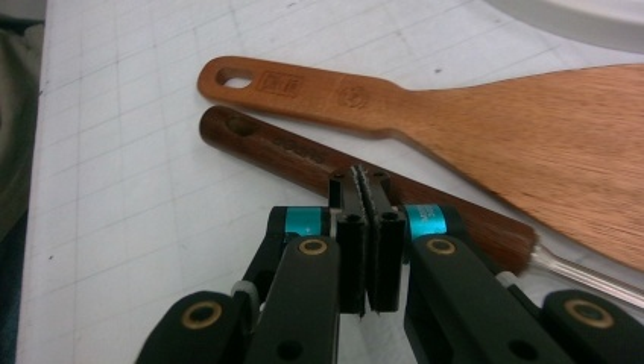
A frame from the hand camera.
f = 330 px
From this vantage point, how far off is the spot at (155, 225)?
around 13.8 cm
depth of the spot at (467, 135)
around 11.6 cm
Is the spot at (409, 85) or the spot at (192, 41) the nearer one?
the spot at (409, 85)
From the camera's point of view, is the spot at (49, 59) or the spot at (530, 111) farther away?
the spot at (49, 59)
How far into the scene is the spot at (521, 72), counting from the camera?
around 12.9 cm
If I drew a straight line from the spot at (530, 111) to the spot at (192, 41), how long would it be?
around 16.4 cm
